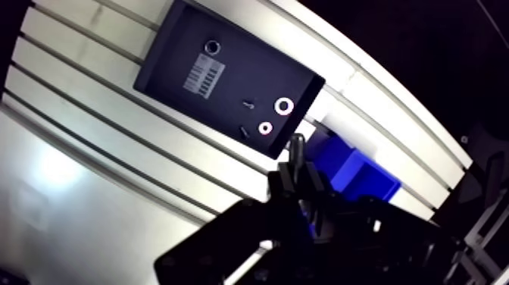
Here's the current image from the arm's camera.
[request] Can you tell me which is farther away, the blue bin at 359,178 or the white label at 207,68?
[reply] My answer is the blue bin.
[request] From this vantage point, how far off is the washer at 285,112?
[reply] It's roughly 38.1 cm from the lens.
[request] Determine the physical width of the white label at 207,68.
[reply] Looks like 3.6 cm.
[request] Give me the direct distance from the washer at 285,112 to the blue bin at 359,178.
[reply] Approximately 16.4 cm.
